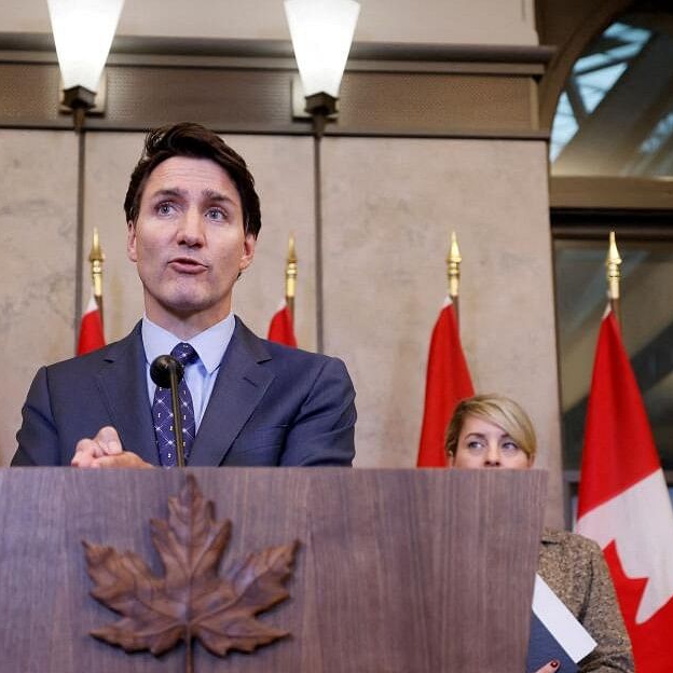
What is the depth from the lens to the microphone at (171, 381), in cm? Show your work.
Opposite edges: (170, 355), (176, 465)
True size across the line of sight ≈ 14.2 cm
Size in the image = √((176 − 170)² + (465 − 355)²) = 110 px
Focal length ≈ 1330 px
Distance = focal length × true size / size in the image = 1330 × 14.2 / 110 = 171.7 cm
